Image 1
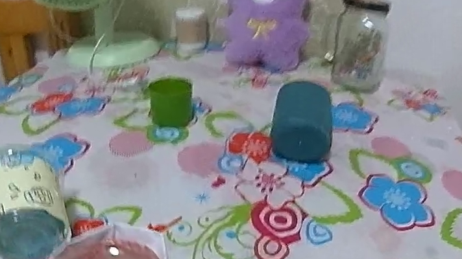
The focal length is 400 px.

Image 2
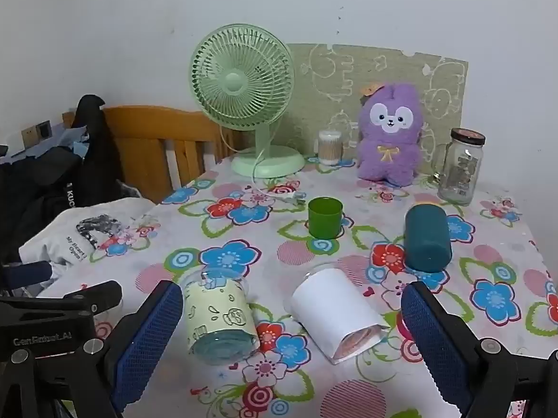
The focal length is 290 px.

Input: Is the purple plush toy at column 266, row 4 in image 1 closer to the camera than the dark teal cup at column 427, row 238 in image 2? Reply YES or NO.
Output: NO
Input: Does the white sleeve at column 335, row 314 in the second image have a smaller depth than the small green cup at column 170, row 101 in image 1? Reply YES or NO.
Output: YES
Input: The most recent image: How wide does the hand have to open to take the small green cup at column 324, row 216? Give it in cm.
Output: 5.0 cm
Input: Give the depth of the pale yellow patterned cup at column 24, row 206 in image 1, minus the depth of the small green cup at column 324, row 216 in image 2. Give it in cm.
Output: -14.8 cm
